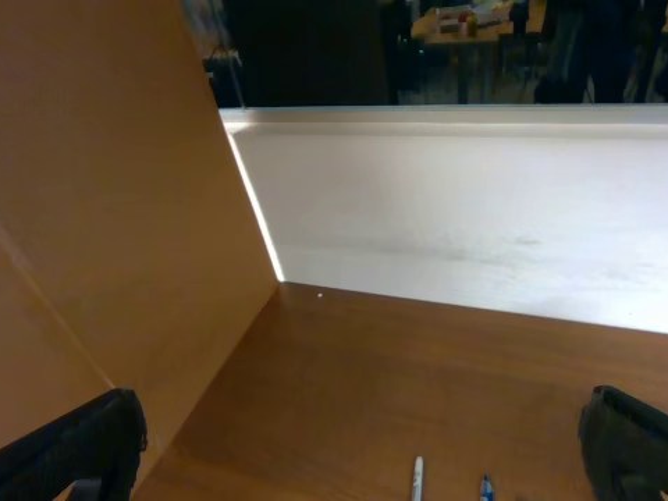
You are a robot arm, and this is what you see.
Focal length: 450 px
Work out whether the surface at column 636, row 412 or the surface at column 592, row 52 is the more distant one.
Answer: the surface at column 592, row 52
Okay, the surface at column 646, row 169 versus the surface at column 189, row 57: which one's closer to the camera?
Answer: the surface at column 646, row 169
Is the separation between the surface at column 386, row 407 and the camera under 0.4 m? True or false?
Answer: false
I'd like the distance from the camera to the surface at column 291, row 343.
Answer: around 0.90 m
